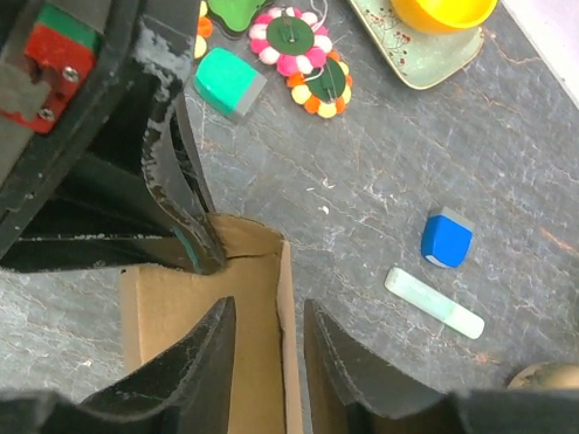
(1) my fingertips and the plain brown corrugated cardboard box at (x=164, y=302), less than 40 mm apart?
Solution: Nope
